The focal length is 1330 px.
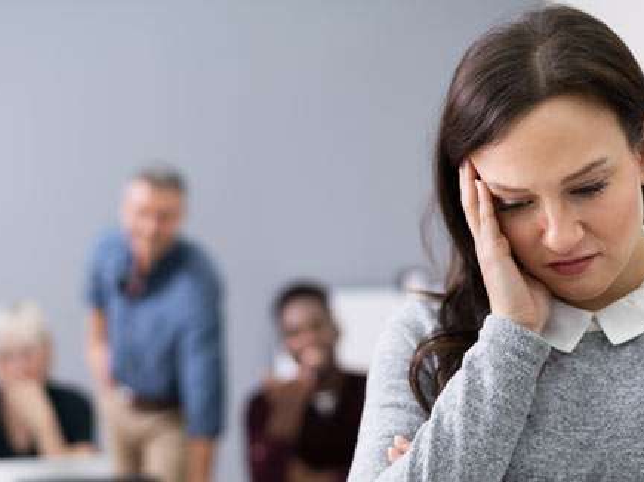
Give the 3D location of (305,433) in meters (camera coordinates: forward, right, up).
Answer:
(4.53, -0.06, -0.66)

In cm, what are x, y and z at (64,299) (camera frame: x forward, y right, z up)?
(450, -88, -20)

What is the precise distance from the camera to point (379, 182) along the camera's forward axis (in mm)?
4882

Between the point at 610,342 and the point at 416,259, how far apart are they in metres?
3.71

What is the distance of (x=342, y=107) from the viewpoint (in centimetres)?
481

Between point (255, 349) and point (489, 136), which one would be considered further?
point (255, 349)

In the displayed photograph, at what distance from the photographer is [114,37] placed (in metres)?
4.54

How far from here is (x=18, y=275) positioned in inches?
175

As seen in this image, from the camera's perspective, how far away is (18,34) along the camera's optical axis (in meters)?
4.44

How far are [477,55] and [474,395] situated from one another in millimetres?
296

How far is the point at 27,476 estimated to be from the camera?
4.32 m

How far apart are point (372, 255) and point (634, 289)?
143 inches

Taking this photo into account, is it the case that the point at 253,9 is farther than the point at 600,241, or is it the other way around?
the point at 253,9

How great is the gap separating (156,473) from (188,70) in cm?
139

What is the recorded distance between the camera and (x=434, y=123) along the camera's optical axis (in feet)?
4.17

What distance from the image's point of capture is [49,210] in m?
4.50

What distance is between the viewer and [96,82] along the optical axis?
453cm

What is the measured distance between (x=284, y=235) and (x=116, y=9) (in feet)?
3.26

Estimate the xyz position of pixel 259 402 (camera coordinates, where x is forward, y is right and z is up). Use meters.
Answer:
(4.67, -0.22, -0.57)

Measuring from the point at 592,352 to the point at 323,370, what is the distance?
3.39 m

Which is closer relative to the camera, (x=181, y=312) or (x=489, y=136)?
(x=489, y=136)
